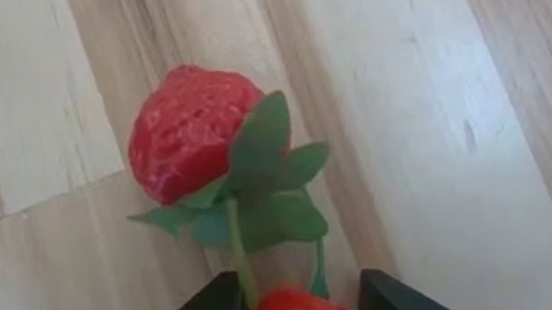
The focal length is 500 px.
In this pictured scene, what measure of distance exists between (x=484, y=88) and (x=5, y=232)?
11.9cm

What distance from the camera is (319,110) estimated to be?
0.117 meters

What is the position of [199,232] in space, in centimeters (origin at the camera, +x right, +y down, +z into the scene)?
(-1.6, 1.7, 10.6)

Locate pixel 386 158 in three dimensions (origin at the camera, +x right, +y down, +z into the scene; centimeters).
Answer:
(2.5, 0.1, 11.4)

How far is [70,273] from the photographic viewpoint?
118 mm

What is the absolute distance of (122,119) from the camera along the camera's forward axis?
0.122 meters

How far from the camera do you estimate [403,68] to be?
0.117 metres

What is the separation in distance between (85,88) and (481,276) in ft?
0.336

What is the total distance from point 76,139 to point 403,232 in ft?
0.265

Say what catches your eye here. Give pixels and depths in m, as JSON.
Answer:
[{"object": "red strawberry", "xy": [187, 131], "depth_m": 0.091}]

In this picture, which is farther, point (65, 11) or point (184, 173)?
point (65, 11)

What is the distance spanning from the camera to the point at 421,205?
4.41 inches

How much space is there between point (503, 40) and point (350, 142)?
40 mm

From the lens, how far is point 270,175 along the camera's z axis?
0.330 ft

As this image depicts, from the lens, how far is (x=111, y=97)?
123 millimetres

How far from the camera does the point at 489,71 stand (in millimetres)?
115
